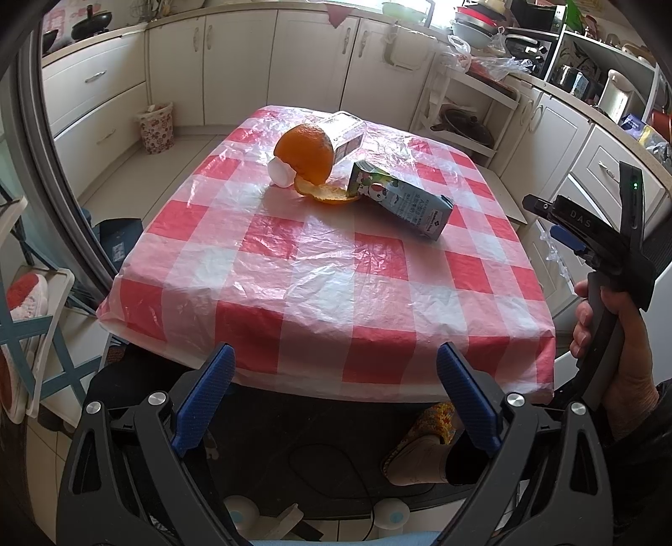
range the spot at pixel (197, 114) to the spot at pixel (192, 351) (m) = 1.44
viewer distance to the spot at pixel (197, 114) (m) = 1.09
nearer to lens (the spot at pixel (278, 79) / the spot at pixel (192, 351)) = spot at pixel (192, 351)
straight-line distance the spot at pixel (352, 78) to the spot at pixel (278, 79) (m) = 0.36
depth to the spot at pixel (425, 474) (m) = 0.33
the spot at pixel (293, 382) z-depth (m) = 0.20
